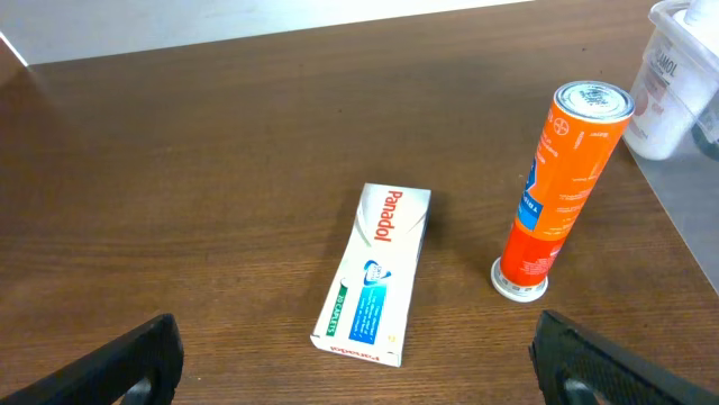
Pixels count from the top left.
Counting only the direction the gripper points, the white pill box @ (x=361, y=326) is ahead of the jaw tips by 3 inches.
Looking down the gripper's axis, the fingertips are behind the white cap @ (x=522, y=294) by 4 inches.
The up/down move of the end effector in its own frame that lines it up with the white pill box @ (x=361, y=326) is 3 inches down.
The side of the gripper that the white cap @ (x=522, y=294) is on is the right.
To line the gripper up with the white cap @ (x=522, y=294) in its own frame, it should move 4 inches right and 3 inches down.
